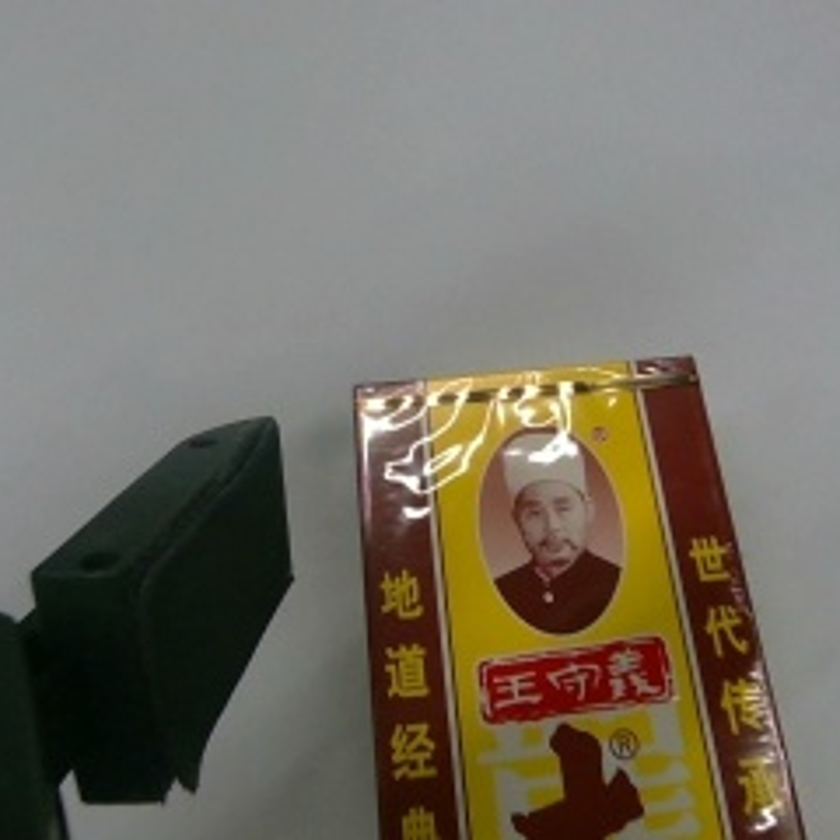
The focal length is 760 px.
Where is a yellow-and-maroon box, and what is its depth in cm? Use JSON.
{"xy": [575, 719], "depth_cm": 10.8}
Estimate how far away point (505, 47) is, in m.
0.185
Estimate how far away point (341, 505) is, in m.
0.142
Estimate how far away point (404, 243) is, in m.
0.163
